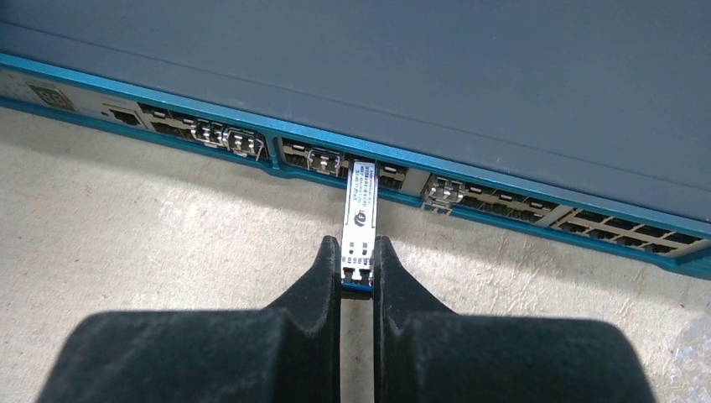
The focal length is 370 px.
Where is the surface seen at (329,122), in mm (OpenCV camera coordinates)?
(-14, -35, 152)

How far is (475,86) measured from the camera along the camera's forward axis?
169 mm

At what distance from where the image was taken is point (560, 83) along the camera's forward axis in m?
0.175

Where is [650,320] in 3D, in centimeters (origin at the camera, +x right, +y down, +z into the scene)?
(13.9, 5.5, 17.3)

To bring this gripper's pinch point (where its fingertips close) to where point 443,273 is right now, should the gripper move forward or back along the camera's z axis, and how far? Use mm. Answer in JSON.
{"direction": "forward", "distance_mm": 26}

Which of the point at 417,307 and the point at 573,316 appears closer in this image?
the point at 417,307

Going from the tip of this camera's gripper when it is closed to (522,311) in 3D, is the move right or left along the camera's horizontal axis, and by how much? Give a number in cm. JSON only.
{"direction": "right", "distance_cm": 7.7}

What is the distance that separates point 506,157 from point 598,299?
88mm

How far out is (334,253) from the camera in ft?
0.395

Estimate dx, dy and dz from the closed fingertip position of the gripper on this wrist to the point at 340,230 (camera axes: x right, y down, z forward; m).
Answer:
(-0.009, -0.015, 0.029)

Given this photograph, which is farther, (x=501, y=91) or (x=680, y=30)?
(x=680, y=30)

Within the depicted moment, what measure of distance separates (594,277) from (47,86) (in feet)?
0.891

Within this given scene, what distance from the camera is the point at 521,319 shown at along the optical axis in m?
0.035

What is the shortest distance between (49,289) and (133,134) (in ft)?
0.258

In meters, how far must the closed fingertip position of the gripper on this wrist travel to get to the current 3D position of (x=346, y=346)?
0.035

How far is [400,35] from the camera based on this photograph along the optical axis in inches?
6.99

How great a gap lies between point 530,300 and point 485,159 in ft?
0.239

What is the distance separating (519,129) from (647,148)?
61mm

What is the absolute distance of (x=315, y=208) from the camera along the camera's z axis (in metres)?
0.181

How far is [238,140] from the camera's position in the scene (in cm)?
15.4

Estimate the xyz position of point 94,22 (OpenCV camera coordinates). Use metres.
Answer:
(-0.121, -0.083, 0.162)

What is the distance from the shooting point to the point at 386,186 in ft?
0.580

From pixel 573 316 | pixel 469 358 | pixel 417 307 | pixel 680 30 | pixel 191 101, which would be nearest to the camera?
pixel 469 358

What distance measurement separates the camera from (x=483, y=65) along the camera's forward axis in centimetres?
17.5

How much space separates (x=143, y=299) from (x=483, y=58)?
0.626ft

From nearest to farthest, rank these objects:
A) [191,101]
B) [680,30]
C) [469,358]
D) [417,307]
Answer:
1. [469,358]
2. [417,307]
3. [191,101]
4. [680,30]

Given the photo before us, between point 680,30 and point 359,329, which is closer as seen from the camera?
point 359,329
